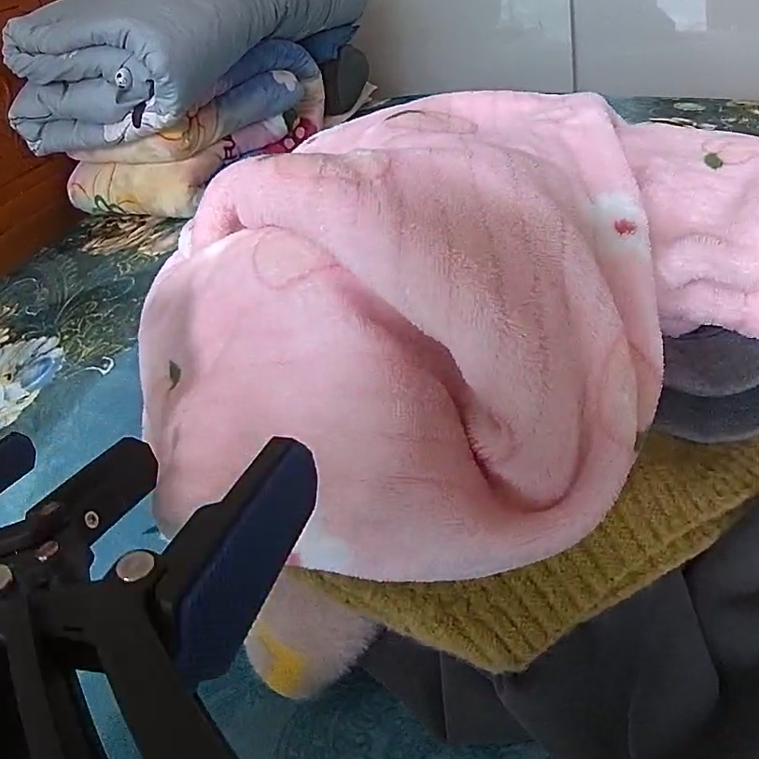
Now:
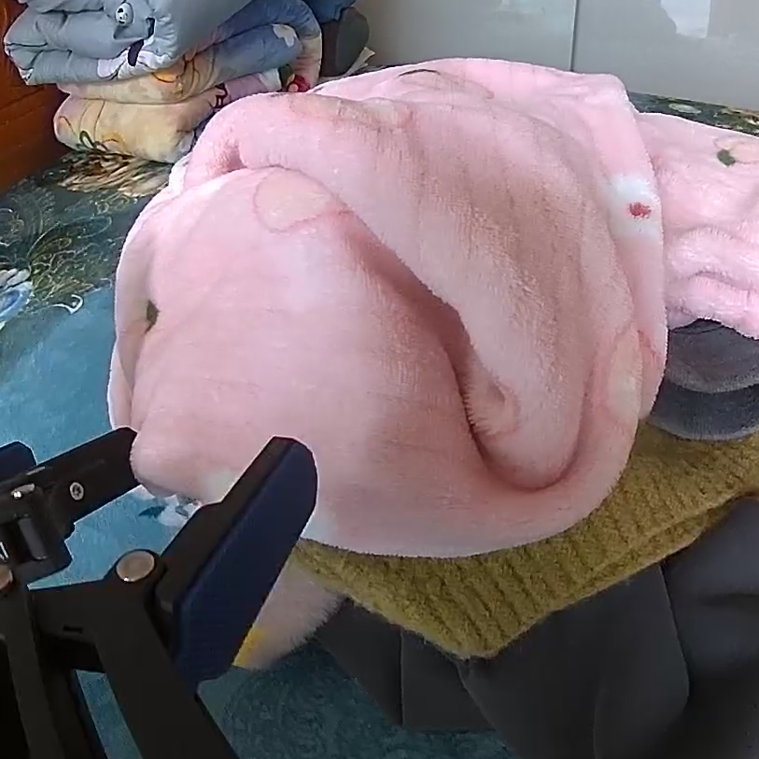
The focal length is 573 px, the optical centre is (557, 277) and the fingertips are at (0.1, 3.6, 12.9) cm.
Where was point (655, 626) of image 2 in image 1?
[681, 630]
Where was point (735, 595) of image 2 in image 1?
[758, 593]
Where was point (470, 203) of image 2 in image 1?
[448, 244]
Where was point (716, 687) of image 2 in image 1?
[744, 685]
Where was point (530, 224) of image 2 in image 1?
[510, 256]
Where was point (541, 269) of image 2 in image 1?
[523, 299]
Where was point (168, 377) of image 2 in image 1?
[193, 432]
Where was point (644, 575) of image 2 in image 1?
[666, 580]
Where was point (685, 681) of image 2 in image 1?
[715, 682]
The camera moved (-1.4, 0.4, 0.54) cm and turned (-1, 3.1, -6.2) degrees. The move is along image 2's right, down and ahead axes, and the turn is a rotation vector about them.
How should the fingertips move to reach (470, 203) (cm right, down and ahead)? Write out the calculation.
Same point in image 1: (448, 244)
Lens distortion: small
With the camera's turn undone = (448, 244) rotated by (1, -3.1, 6.2) degrees = (420, 220)
Disparity in x = 420 − 470 = -50 px
Pixels from centre = 420 − 557 = -137 px
Depth = (focal length × move right − pixels from centre × move ahead) / disparity = (573 × (-1.4) − (-137) × 0.54) / (-50) = (-802.2 − (-73.98)) / (-50) = -728.22 / (-50) = 14.6 cm
Right of the camera = (x − centre x) × depth / focal length = (470 − 557) × 14.6 / 573 = -2.2 cm
Down from the camera = (y − centre y) × depth / focal length = (203 − 277) × 14.6 / 573 = -1.9 cm
Offset = (right, down, depth) − fingertips = (-2.2, -1.9, 14.6) − (0.1, 3.6, 12.9) = (-2.3, -5.5, 1.7) cm
Between the fingers? no
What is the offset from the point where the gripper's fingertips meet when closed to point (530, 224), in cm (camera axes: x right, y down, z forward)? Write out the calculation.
Same point in image 1: (510, 256)
Lens distortion: small
With the camera's turn undone = (510, 256) rotated by (1, -3.1, 6.2) degrees = (482, 239)
Disparity in x = 482 − 530 = -48 px
Pixels from centre = 482 − 557 = -75 px
Depth = (focal length × move right − pixels from centre × move ahead) / disparity = (573 × (-1.4) − (-75) × 0.54) / (-48) = (-802.2 − (-40.5)) / (-48) = -761.7 / (-48) = 15.9 cm
Right of the camera = (x − centre x) × depth / focal length = (530 − 557) × 15.9 / 573 = -0.7 cm
Down from the camera = (y − centre y) × depth / focal length = (224 − 277) × 15.9 / 573 = -1.5 cm
Offset = (right, down, depth) − fingertips = (-0.7, -1.5, 15.9) − (0.1, 3.6, 12.9) = (-0.8, -5.1, 3.0) cm
Between the fingers? no
